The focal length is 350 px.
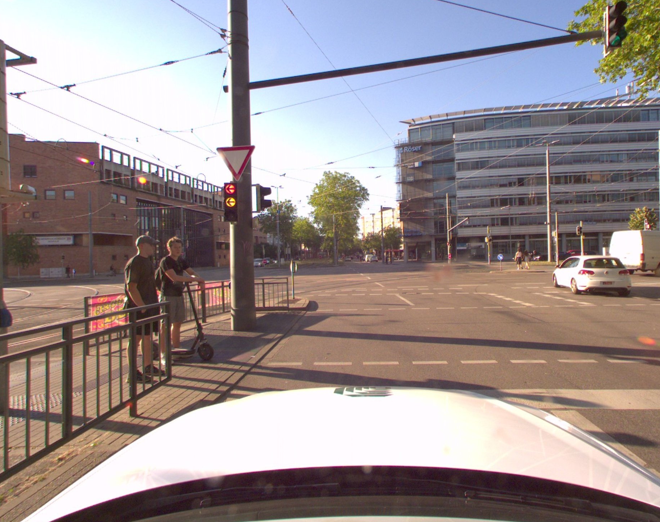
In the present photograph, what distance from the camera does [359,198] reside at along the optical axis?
240ft

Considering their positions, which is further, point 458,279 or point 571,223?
point 571,223

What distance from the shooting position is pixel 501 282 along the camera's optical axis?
1730 cm

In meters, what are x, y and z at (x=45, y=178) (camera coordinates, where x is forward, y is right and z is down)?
(55.73, -42.16, -12.25)

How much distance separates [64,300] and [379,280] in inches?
623

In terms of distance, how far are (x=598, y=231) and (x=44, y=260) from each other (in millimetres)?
87459

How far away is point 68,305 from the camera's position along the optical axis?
14763 millimetres

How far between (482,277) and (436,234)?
41.2 m

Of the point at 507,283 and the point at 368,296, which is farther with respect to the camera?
the point at 507,283

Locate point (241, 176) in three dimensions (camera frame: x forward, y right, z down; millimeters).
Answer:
(7676, -1866, -1797)

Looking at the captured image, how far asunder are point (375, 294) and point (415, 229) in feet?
162

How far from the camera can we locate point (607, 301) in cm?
1027

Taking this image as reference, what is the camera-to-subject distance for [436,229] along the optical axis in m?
59.8

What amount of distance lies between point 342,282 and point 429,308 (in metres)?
11.7

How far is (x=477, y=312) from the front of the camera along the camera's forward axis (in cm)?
892

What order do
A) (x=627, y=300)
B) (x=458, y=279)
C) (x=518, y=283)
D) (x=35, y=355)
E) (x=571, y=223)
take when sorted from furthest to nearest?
(x=571, y=223) → (x=458, y=279) → (x=518, y=283) → (x=627, y=300) → (x=35, y=355)

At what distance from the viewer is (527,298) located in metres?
11.4

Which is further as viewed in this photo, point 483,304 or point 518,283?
point 518,283

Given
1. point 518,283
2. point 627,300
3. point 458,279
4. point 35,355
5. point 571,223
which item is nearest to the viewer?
point 35,355

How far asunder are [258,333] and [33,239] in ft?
212

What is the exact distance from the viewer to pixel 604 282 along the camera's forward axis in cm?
1129

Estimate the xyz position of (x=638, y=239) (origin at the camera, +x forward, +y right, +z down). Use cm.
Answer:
(1771, 1696, -114)

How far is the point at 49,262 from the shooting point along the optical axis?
5593 centimetres
